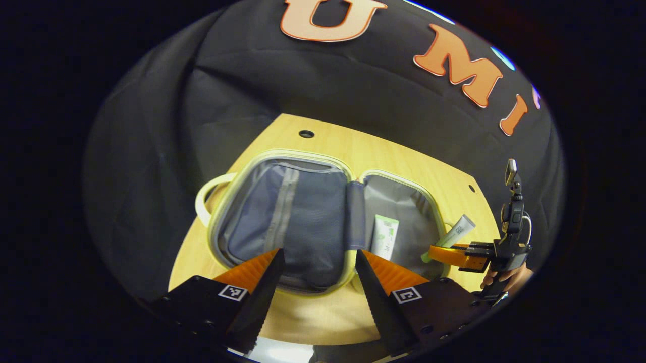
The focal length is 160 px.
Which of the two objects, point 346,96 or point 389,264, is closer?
point 389,264

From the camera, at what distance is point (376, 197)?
0.373m

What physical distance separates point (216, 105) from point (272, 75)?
0.958ft

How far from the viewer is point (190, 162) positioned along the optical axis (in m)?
0.615

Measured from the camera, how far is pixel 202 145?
59.9cm

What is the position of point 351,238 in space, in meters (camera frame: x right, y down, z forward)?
(0.046, 0.098, 0.244)

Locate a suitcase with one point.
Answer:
(303,222)

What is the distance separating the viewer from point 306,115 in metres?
0.570

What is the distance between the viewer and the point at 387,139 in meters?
0.593

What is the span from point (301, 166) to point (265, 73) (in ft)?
1.374

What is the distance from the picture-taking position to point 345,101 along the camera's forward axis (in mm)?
484

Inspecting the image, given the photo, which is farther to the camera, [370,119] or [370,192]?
[370,119]

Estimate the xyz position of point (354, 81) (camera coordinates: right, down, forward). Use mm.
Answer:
(100, -370, 405)

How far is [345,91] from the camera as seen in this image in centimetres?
44.3

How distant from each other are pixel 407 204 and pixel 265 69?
0.649 metres

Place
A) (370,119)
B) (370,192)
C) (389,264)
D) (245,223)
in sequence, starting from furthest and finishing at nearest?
(370,119)
(370,192)
(245,223)
(389,264)

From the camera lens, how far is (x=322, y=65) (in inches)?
14.41

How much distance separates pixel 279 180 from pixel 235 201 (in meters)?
0.106
